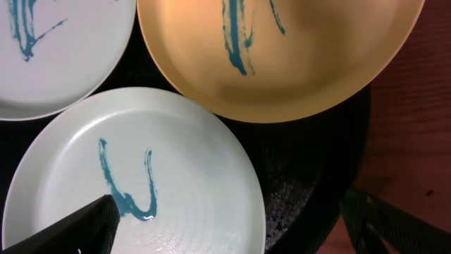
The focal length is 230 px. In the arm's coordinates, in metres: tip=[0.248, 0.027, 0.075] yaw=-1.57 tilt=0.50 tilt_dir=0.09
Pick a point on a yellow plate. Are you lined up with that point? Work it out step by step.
Yellow plate: at (268, 59)
Spot straight below the gripper: (228, 180)
Gap right in the picture ≈ 0.029 m
Gap up in the picture ≈ 0.088 m
Picture right, in the arm's axes = (cos(yaw), sin(yaw)) = (cos(-1.57), sin(-1.57)) = (0.001, -1.000)
Picture up, in the arm's axes = (-sin(yaw), cos(yaw)) = (1.000, 0.001)
Move = gap right × picture right + gap up × picture up = 0.029 × (0.001, -1.000) + 0.088 × (1.000, 0.001) = (0.088, -0.029) m
New position = tip + move = (0.248, 0.027) + (0.088, -0.029) = (0.336, -0.002) m
Distance to move = √(0.088² + (-0.029)²) = 0.093 m
Lined up (within 0.02 m)? 0.093 ≥ 0.02, so no
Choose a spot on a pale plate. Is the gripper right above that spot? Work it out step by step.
Pale plate: at (146, 120)
Spot straight below the gripper: (228, 180)
Gap right in the picture ≈ -0.064 m
Gap up in the picture ≈ 0.044 m
Picture right, in the arm's axes = (cos(yaw), sin(yaw)) = (cos(-1.57), sin(-1.57)) = (0.001, -1.000)
Picture up, in the arm's axes = (-sin(yaw), cos(yaw)) = (1.000, 0.001)
Move = gap right × picture right + gap up × picture up = -0.064 × (0.001, -1.000) + 0.044 × (1.000, 0.001) = (0.044, 0.064) m
New position = tip + move = (0.248, 0.027) + (0.044, 0.064) = (0.292, 0.091) m
Distance to move = √(0.044² + 0.064²) = 0.078 m
Lined up (within 0.02 m)? 0.078 ≥ 0.02, so no
